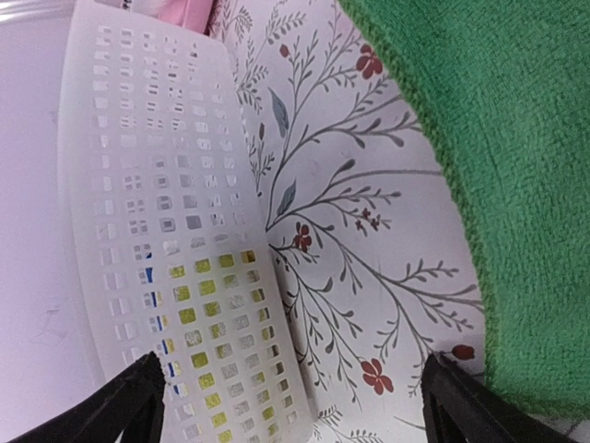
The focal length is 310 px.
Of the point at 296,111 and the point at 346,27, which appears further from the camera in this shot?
the point at 296,111

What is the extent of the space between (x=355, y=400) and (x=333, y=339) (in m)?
0.034

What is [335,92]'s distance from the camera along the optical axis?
120 millimetres

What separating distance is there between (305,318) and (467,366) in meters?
0.099

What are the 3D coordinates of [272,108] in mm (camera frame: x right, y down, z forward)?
(-11, -60, 166)

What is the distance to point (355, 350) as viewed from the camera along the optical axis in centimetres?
13.3

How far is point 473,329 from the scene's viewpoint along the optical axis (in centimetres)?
8.0

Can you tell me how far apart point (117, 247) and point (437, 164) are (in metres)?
0.123

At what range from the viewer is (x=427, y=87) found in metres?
0.079

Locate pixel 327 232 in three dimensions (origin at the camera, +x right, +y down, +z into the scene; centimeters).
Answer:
(1.6, 0.7, 13.9)

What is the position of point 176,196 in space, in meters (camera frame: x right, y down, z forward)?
(-0.055, -0.010, 0.144)

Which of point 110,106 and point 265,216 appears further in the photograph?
point 265,216

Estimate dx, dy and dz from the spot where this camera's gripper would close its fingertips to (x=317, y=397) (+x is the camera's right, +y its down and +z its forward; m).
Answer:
(0.015, 0.057, 0.075)

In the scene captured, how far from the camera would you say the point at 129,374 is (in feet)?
0.247

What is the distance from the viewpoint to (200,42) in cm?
18.3

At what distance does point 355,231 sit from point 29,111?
443mm

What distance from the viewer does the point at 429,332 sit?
9.5 centimetres

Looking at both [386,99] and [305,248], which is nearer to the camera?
[386,99]

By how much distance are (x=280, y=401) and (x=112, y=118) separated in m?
0.168

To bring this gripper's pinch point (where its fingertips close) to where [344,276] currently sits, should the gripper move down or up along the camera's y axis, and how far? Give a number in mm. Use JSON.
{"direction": "up", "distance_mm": 26}

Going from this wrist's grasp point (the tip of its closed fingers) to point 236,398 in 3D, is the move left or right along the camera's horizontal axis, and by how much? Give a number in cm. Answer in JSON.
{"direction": "left", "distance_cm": 2.8}

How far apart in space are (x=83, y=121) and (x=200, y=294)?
0.317 ft

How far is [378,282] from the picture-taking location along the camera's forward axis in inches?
4.52

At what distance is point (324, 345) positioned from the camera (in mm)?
155

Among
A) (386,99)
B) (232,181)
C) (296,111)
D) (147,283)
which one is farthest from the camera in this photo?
(232,181)

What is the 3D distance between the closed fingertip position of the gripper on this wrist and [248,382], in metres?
0.061

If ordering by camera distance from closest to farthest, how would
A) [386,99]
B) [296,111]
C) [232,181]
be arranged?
[386,99], [296,111], [232,181]
